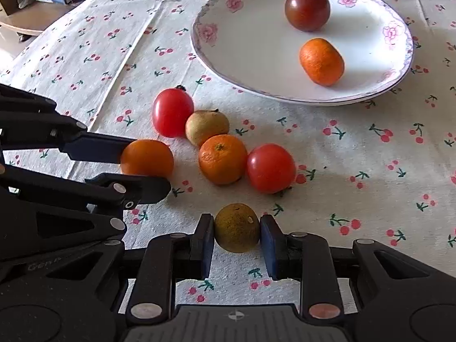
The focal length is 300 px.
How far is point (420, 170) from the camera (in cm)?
18.0
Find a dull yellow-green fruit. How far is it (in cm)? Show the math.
Pixel: (237, 227)
Endpoints: (237, 203), (237, 253)
Size in the image = 253 - 203 = 50 px
Actual size ~ 2.4 cm
Distance from the camera = focal length * actual size / size in the image = 300 * 2.4 / 50 = 14.4 cm
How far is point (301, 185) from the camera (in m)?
0.187
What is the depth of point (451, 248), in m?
0.147
